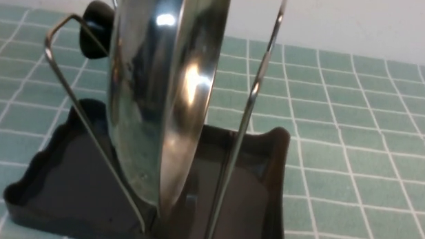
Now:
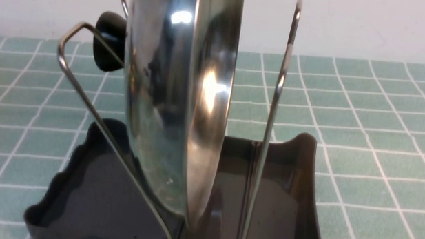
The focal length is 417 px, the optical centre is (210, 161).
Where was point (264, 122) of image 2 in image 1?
[244, 112]
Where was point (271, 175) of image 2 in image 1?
[245, 164]
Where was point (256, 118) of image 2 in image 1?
[236, 107]
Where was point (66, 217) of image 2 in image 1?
[44, 195]
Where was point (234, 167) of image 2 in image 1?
[211, 155]
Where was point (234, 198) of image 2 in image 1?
[208, 185]
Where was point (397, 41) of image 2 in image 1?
[380, 37]
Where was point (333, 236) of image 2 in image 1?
[296, 228]
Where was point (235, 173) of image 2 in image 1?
[211, 161]
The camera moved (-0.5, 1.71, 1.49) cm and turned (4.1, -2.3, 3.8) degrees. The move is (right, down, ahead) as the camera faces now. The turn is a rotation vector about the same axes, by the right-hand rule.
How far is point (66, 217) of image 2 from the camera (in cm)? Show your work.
In image 1: (44, 195)
Lens distortion: small
Corrected for the turn = (44, 195) rotated by (-4.1, 2.3, -3.8) degrees = (65, 235)
Shift in y = 235 - 217 = 18 px
Pixels from centre = 235 - 161 = 74 px
Depth = (focal length * move down - pixels from centre * move ahead) / shift = (417 * 1.71 - 74 * 1.49) / 18 = (713.07 - 110.26) / 18 = 602.81 / 18 = 33.5 cm
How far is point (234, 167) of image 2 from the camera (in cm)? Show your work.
In image 1: (211, 155)
Lens distortion: small
Corrected for the turn = (211, 155) rotated by (-4.1, 2.3, -3.8) degrees = (228, 184)
Shift in y = 184 - 167 = 17 px
Pixels from centre = 184 - 161 = 23 px
Depth = (focal length * move down - pixels from centre * move ahead) / shift = (417 * 1.71 - 23 * 1.49) / 17 = (713.07 - 34.27) / 17 = 678.8 / 17 = 39.9 cm
